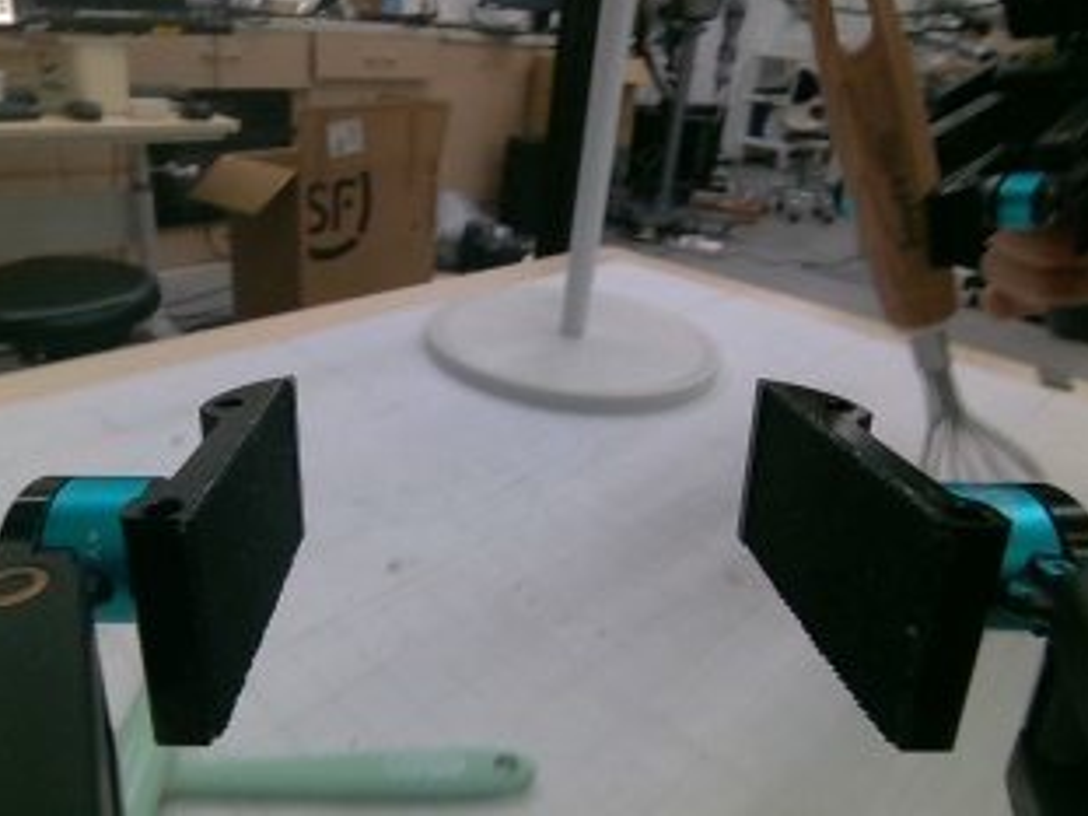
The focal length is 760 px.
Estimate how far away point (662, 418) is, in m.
0.46
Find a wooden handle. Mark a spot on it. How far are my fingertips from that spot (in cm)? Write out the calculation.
Where the fingertips would meet: at (516, 444), depth: about 11.4 cm
Wooden handle: at (869, 89), depth: about 21.4 cm
Forward = object depth - fingertip depth = 21.4 - 11.4 = 10.0 cm
Right of the fingertips: about 10.9 cm
Down from the fingertips: about -9.4 cm
Straight-line distance = sqrt(forward^2 + right^2 + down^2) = sqrt(10.0^2 + 10.9^2 + (-9.4)^2) = 17.5 cm
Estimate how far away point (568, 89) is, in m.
1.49
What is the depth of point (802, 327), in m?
0.63
